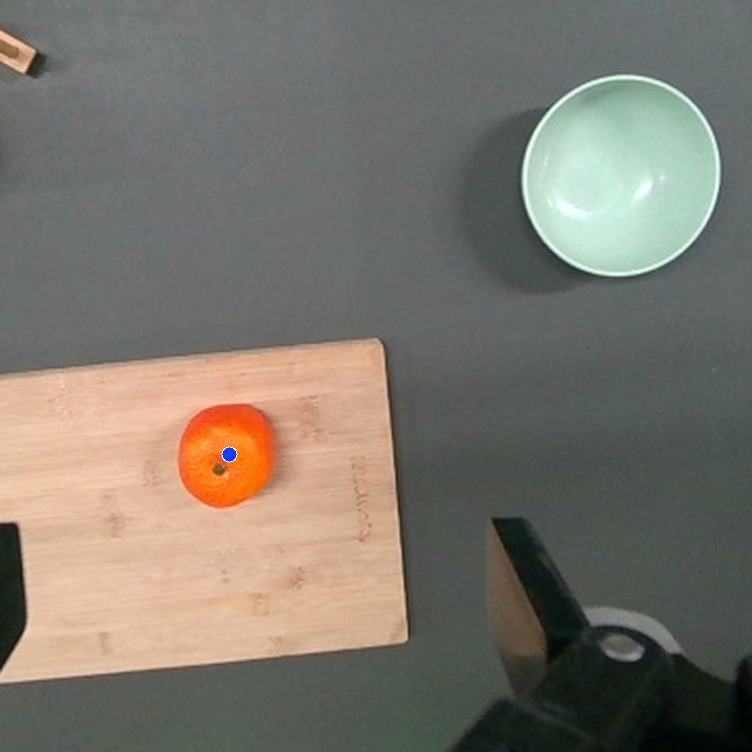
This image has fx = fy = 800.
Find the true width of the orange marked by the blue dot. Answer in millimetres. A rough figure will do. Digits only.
66
